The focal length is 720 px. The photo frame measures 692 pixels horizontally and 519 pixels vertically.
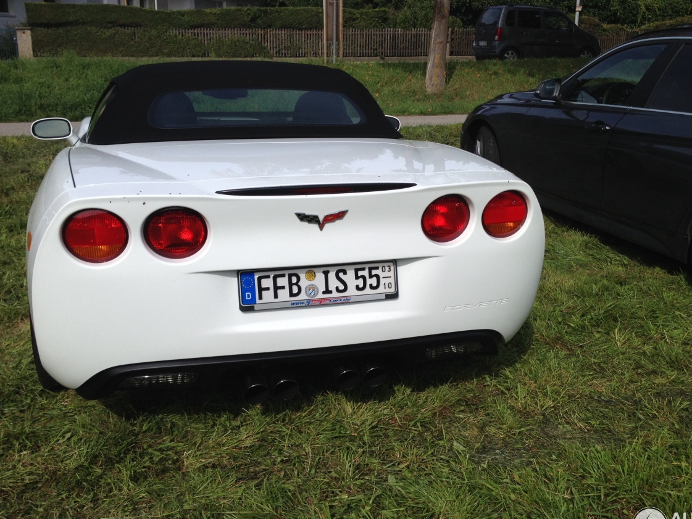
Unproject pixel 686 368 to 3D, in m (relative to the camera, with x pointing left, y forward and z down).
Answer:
(-1.57, 3.38, 0.50)

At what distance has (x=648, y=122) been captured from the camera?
4479 mm

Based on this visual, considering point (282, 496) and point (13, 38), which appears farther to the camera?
point (13, 38)

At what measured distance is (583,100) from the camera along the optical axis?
5.28 m

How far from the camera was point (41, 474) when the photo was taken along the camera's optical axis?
8.19 feet

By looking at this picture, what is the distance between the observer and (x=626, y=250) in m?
5.18

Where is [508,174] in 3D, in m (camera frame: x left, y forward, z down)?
(-0.63, 2.82, -0.33)

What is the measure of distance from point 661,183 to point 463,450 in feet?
8.07

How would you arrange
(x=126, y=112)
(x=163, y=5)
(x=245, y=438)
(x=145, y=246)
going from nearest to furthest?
1. (x=145, y=246)
2. (x=245, y=438)
3. (x=126, y=112)
4. (x=163, y=5)

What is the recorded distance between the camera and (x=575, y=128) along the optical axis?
16.8ft

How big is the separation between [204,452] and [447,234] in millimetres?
1201

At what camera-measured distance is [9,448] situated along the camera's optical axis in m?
2.65

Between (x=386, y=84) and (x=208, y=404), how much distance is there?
542 inches

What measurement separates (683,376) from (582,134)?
87.2 inches

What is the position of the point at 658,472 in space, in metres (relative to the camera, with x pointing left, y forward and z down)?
(-1.06, 2.50, 0.73)

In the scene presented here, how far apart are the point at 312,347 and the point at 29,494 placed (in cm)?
106

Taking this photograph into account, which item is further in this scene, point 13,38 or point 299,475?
point 13,38

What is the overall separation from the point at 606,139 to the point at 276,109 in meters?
2.25

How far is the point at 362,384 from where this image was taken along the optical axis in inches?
109

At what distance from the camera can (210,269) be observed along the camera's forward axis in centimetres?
235

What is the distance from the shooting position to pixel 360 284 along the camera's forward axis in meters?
2.55

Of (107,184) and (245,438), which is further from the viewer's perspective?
(245,438)

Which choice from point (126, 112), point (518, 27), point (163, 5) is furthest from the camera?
point (163, 5)
